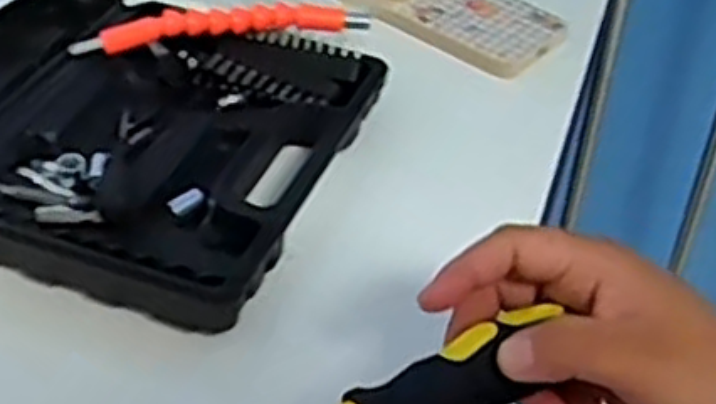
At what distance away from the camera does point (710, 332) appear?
0.376m

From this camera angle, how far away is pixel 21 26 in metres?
0.632

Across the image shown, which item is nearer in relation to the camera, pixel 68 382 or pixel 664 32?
pixel 68 382

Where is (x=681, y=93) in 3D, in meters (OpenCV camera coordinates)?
(0.461, -0.155, 1.463)

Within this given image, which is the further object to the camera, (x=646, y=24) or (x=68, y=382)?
(x=646, y=24)

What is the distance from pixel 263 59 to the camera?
1.924ft

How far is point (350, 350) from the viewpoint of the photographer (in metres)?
0.467

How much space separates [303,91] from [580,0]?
38.6 centimetres

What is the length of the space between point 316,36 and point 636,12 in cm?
83.4

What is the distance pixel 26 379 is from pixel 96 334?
3.5cm

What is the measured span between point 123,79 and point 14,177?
104mm

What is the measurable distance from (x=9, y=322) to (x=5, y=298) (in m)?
0.012

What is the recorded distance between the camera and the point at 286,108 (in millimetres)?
565

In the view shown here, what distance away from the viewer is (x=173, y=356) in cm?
47.0

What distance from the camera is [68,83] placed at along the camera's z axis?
22.43 inches

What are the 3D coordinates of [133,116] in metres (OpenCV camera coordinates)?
(-0.126, -0.048, 0.582)

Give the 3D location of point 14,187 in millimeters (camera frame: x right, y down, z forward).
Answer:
(-168, -7, 511)

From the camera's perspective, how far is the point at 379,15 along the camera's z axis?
2.242 feet

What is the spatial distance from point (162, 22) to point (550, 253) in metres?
0.297

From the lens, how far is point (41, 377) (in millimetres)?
468
